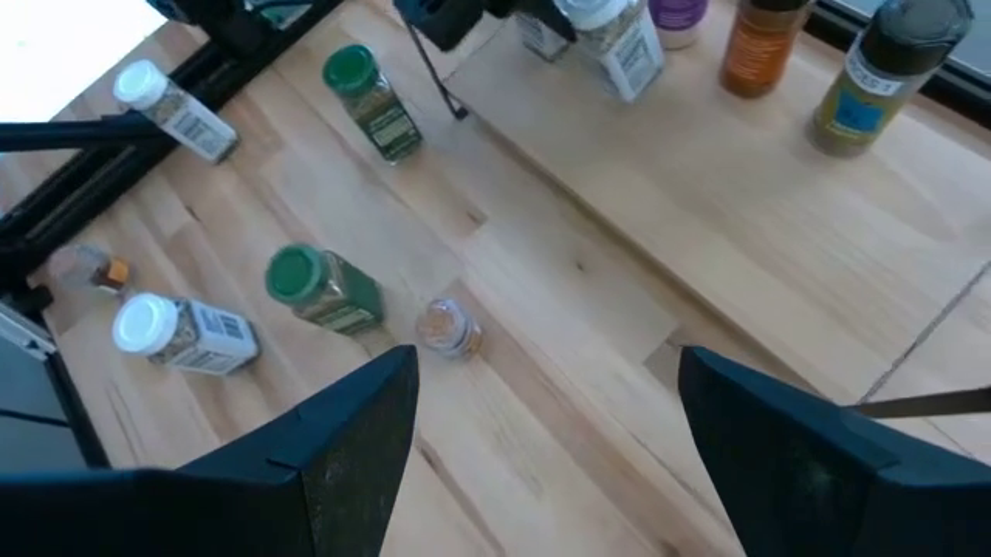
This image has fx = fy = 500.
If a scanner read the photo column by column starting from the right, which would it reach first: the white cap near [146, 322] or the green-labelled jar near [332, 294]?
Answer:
The green-labelled jar.
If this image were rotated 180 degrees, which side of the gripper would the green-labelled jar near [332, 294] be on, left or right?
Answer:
Right.
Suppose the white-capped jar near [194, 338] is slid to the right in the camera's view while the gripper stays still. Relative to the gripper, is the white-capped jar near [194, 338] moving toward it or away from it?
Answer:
Toward it.
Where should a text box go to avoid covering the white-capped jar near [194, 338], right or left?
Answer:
Right.
